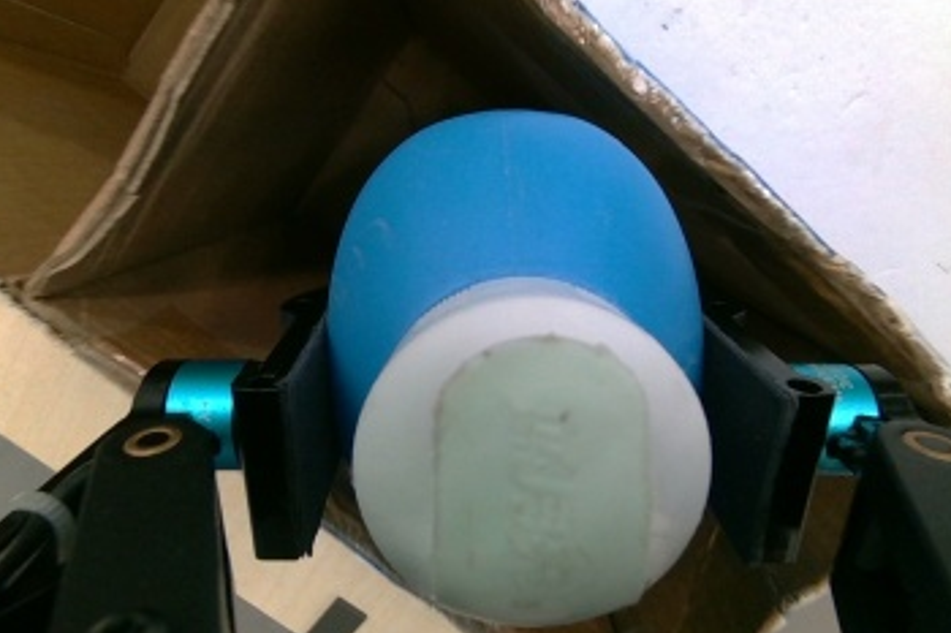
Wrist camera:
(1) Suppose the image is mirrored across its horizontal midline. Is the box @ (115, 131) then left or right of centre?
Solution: Left
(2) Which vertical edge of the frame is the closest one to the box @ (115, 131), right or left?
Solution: Left
